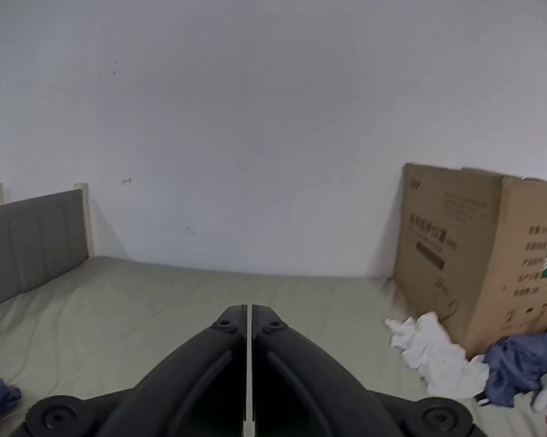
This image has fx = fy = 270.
- How far does the camera sit from the surface at x=422, y=196 (centimetres)? Answer in a sentence.
- The camera sees the surface at x=422, y=196 at a depth of 91.0 centimetres.
- Quick one: the surface at x=85, y=200 nearer the lens than the surface at x=304, y=67?
- No.
- From this vantage point, how far off is the surface at x=285, y=172 (centimetres)? Answer in a sentence.
- The distance from the camera to the surface at x=285, y=172 is 111.1 centimetres.
- Please tell me the depth of the surface at x=77, y=74 as seen from the camera. Use centimetres. Answer in a sentence.
- Looking through the camera, the surface at x=77, y=74 is about 105.3 centimetres away.
- What's nearer the camera in this picture, the surface at x=108, y=43 or the surface at x=108, y=388? Answer in a sentence.
- The surface at x=108, y=43 and the surface at x=108, y=388 differ in depth, and the closer of them is the surface at x=108, y=388.
